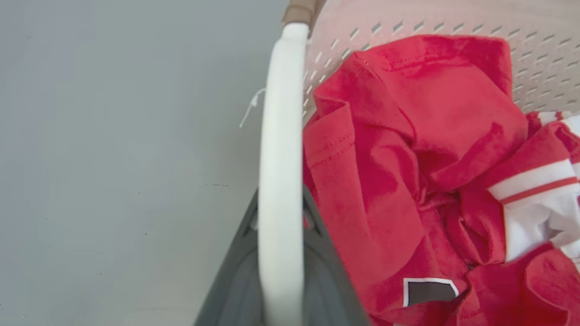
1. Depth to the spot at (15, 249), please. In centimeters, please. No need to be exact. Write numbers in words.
Nineteen centimetres.
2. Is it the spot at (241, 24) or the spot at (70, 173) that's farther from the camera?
The spot at (241, 24).
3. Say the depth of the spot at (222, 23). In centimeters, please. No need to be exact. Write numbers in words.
Twenty-six centimetres.
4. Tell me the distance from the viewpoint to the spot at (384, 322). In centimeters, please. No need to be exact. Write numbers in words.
Eighteen centimetres.
